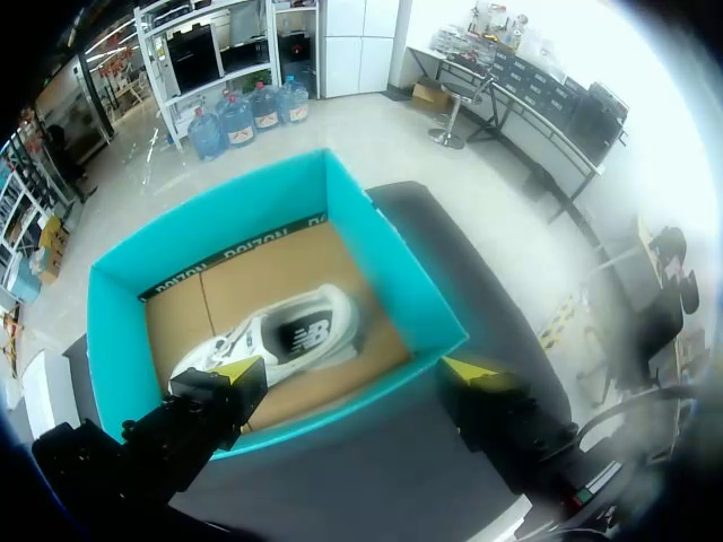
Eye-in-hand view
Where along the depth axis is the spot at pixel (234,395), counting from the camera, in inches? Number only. 2.8
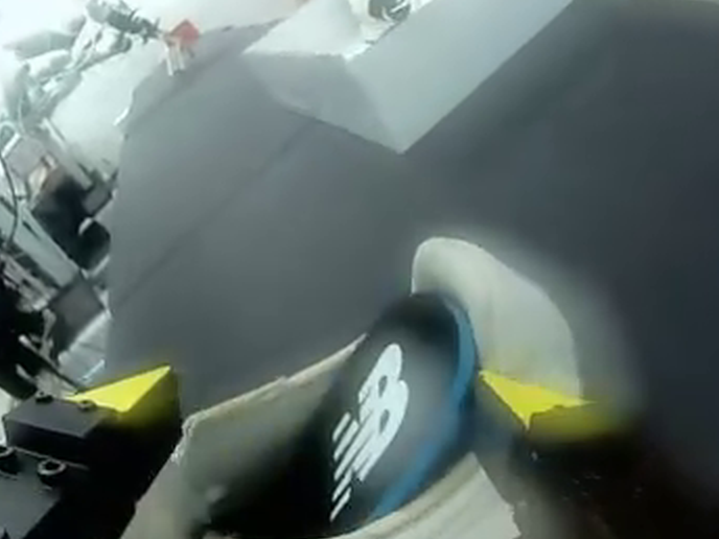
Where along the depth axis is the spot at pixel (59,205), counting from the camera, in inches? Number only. 107.1
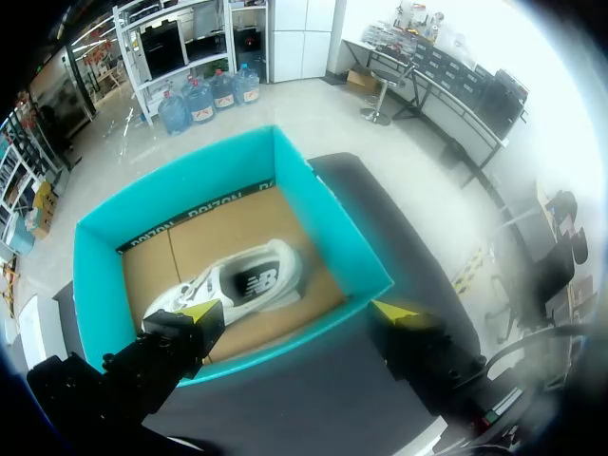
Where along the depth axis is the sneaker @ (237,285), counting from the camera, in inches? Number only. 10.2
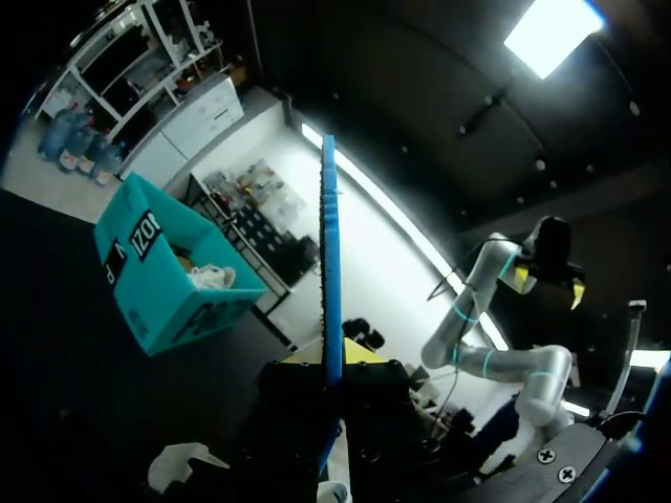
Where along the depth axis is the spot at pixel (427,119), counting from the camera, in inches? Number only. 84.9
